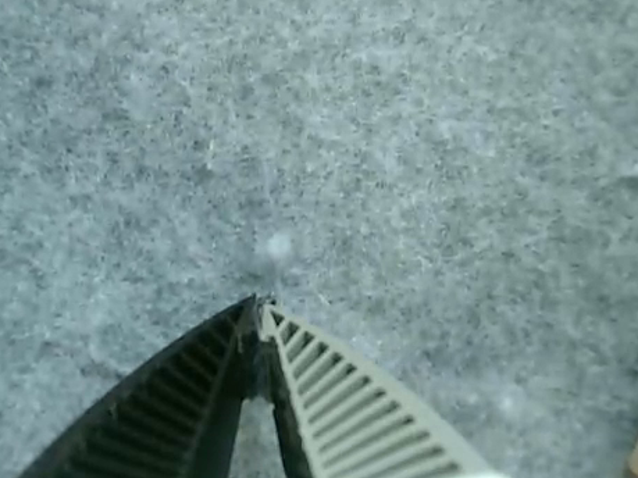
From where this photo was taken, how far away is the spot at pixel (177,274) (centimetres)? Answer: 13.2 cm
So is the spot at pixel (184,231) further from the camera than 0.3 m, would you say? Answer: No
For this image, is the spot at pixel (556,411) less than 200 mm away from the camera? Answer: Yes
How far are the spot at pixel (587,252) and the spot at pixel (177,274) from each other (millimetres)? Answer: 88 mm
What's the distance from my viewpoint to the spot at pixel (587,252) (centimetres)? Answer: 13.8 cm
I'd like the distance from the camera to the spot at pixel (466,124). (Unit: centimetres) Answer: 13.8 cm
